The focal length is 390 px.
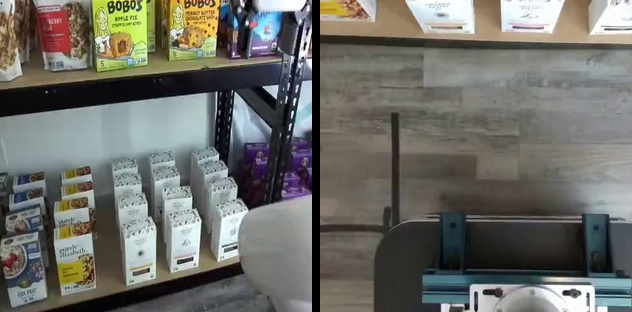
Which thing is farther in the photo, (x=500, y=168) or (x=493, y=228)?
(x=500, y=168)

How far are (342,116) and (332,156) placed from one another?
0.340ft

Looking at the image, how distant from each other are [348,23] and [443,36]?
0.226m

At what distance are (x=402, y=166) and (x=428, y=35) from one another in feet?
1.073

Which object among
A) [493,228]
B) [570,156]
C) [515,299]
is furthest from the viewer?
[570,156]

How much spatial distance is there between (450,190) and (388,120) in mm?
237

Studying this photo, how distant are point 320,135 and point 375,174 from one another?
0.172 metres

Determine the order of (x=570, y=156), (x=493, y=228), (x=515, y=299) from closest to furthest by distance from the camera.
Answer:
(x=515, y=299)
(x=493, y=228)
(x=570, y=156)

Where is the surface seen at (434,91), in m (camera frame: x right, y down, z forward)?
(-0.107, -0.165, 1.010)

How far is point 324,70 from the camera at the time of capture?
103.3 centimetres

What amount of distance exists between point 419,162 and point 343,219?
242mm

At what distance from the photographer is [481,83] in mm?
1003

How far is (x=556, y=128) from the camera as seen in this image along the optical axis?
0.983 meters

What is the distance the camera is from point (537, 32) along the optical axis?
917 mm

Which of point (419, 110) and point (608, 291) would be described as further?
point (419, 110)

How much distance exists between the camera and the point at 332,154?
1.026 meters

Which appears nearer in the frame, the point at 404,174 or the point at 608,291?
the point at 608,291

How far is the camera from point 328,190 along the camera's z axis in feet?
3.359

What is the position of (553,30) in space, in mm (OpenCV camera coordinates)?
(182, -295, 921)

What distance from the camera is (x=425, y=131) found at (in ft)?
3.310

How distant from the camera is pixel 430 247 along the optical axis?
2.171 ft

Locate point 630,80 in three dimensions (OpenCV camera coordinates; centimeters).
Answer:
(38.8, -18.8, 97.5)

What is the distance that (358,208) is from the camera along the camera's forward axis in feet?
3.330
